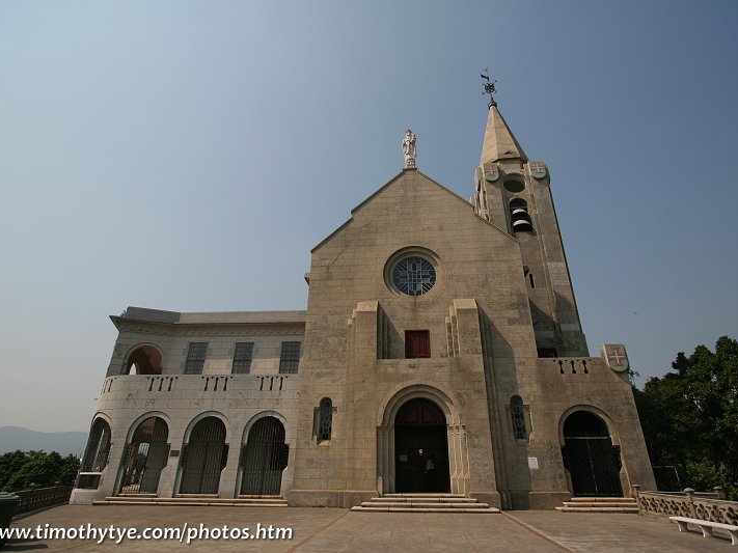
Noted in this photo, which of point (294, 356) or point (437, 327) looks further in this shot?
point (294, 356)

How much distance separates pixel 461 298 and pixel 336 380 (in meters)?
7.12

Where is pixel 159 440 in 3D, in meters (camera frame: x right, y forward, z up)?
(-11.84, 22.68, -9.28)

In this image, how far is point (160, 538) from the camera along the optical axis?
391 inches

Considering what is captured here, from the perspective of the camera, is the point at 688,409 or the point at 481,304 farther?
the point at 688,409

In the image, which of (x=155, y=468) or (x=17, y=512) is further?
(x=155, y=468)

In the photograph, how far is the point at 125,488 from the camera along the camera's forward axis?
2078 centimetres

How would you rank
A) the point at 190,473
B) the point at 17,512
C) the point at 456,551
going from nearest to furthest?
the point at 456,551, the point at 17,512, the point at 190,473

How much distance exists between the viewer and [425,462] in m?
17.4

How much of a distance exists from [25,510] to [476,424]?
17.7 m

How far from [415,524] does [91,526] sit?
9.61 metres

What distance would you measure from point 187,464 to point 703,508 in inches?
840

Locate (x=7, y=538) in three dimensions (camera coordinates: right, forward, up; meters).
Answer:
(-8.43, 9.46, -6.14)

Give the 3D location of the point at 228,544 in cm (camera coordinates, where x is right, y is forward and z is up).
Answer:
(-324, 925, -621)

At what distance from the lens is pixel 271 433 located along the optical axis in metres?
19.4

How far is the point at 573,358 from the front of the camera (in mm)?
17514

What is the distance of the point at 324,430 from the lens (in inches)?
691

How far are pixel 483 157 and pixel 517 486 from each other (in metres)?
21.7

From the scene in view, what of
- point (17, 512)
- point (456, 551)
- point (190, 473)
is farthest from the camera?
point (190, 473)

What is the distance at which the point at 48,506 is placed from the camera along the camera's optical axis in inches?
670

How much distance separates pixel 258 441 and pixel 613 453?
16.2 meters

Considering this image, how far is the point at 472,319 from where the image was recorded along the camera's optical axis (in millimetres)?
17710

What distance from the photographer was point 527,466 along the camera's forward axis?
52.7ft
